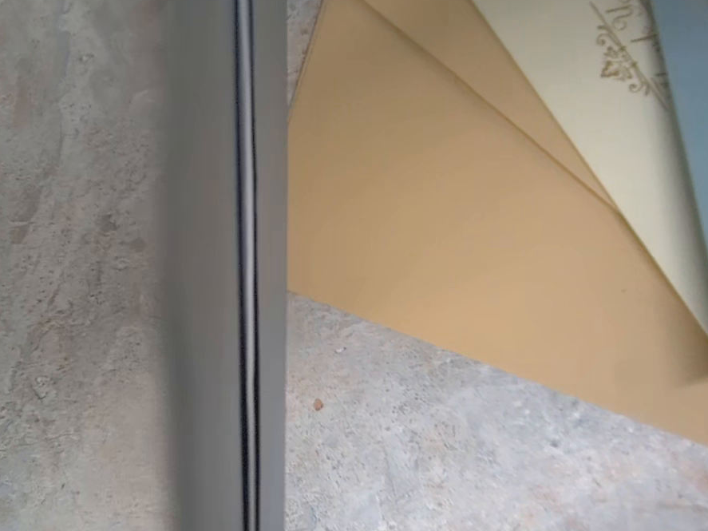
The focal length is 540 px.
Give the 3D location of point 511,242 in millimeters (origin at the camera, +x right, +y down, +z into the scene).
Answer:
(45, -6, 175)

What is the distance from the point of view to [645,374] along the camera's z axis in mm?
179

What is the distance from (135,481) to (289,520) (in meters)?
0.06

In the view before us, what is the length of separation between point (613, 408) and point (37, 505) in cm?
19.4

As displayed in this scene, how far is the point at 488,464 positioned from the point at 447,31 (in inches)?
4.92

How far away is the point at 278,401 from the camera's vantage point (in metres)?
0.17

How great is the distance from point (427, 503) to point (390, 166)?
0.10 metres

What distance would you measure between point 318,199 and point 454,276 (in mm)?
48

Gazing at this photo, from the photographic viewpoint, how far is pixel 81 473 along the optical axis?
0.563 ft

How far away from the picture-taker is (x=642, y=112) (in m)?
0.17

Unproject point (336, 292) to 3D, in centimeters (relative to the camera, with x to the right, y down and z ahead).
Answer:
(-0.7, 0.9, 17.4)

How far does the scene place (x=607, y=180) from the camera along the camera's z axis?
0.576ft

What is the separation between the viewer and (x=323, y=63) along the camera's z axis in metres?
0.17

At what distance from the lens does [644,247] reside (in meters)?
0.18

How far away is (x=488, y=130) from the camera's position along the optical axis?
174 mm

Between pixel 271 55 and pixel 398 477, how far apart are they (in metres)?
0.13

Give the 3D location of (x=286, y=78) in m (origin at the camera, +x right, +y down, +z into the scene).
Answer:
(-0.023, -0.055, 0.171)

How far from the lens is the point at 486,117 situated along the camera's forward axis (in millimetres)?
174
